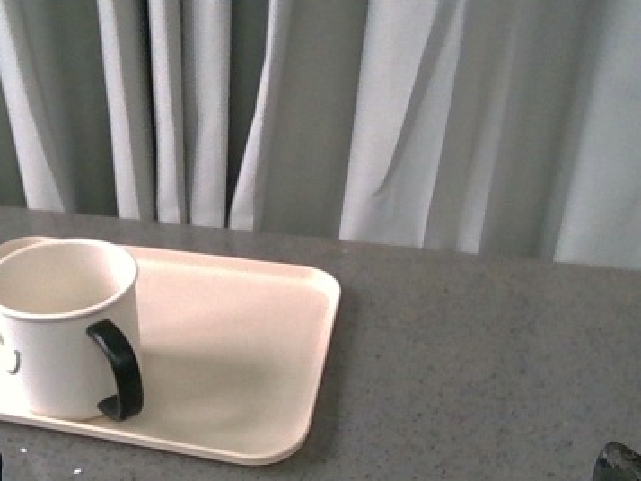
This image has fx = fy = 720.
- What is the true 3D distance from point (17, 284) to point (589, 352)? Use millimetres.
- Roughly 408 millimetres
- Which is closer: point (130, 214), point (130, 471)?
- Point (130, 471)
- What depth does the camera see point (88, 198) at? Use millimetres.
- Roughly 724 millimetres
